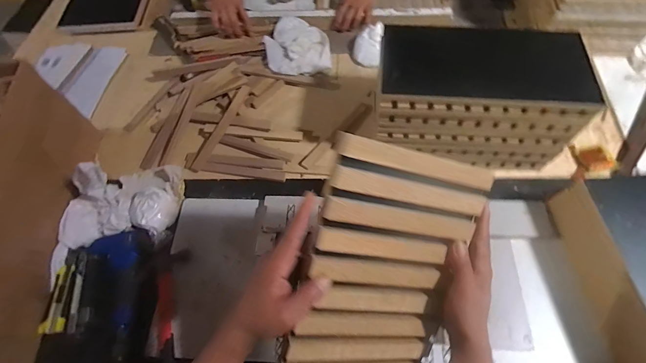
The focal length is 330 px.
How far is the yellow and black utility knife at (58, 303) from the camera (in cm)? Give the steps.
Edge pixels: (72, 265), (48, 334)
True size across the view ≈ 13.5 cm
Size in pixels = √((72 - 48)² + (334 - 265)²) = 73 px
Distance from the camera = focal length × true size / size in pixels = 330 × 13.5 / 73 = 61.0 cm
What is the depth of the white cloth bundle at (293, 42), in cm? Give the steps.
Edge pixels: (264, 46), (330, 47)
True size across the view ≈ 17.4 cm
Size in pixels = √((330 - 264)² + (47 - 46)²) = 66 px
Distance from the camera = focal length × true size / size in pixels = 330 × 17.4 / 66 = 87.0 cm
